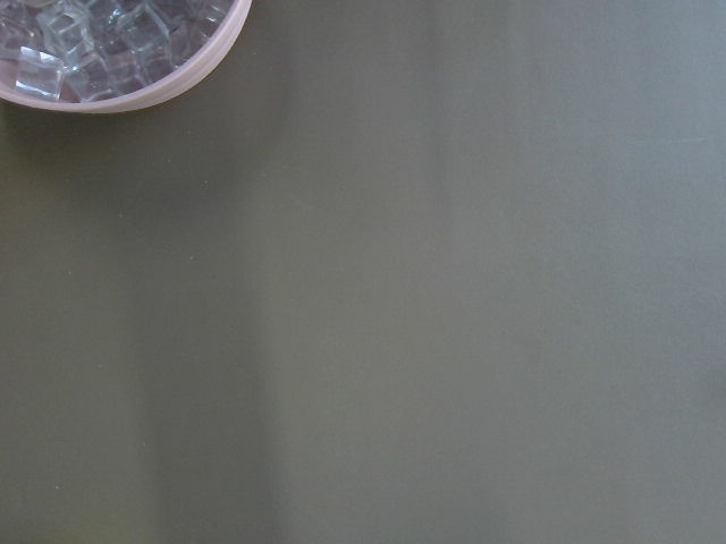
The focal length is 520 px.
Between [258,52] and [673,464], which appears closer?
[258,52]

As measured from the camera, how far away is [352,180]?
1.206 feet

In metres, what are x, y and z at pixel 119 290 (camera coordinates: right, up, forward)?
(-0.172, -0.014, 0.369)

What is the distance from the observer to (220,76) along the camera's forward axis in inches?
14.22

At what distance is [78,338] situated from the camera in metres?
0.371

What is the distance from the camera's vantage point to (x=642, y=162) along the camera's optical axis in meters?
0.371

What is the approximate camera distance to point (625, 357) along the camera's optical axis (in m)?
0.380

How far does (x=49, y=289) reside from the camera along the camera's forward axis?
36.8 centimetres

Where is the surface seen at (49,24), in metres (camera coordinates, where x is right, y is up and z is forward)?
(-0.185, 0.145, 0.306)

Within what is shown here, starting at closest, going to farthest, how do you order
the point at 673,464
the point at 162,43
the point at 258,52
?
the point at 162,43
the point at 258,52
the point at 673,464

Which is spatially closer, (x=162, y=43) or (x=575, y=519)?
(x=162, y=43)

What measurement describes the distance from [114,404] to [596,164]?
1.255 feet

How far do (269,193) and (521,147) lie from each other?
0.179 meters

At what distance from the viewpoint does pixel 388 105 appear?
36.5 centimetres

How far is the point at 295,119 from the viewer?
36.4 centimetres

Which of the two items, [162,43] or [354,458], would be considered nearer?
[162,43]

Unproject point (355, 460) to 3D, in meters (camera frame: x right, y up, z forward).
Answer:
(-0.006, -0.138, 0.381)

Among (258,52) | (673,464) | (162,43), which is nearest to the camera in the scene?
(162,43)

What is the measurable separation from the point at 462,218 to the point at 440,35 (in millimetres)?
127

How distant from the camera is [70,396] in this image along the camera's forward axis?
1.225 feet

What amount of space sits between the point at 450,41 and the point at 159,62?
7.56 inches

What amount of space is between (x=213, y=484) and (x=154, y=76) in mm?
280

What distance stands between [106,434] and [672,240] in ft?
1.407
